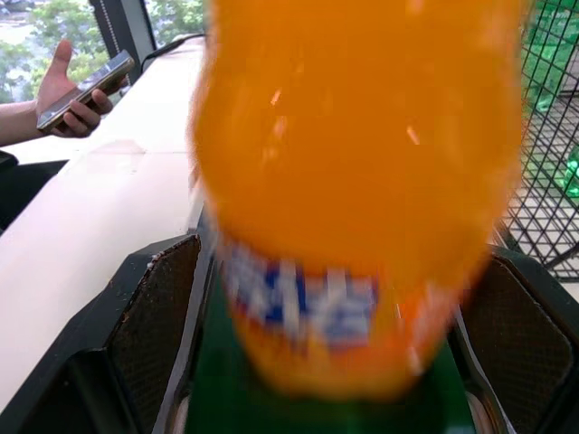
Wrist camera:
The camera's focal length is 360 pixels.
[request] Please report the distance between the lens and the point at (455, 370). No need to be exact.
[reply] 3 in
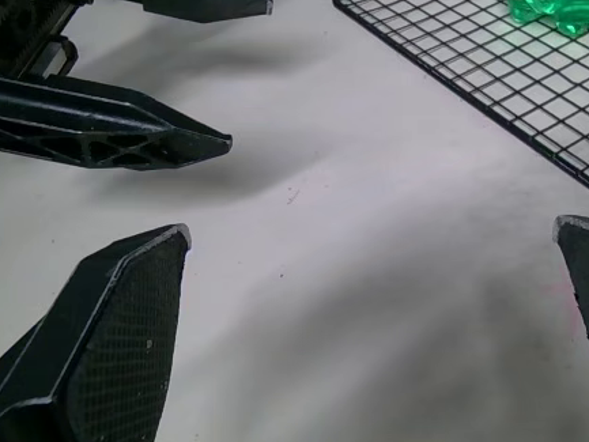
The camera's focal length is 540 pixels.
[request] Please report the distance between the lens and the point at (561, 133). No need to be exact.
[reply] 8 in
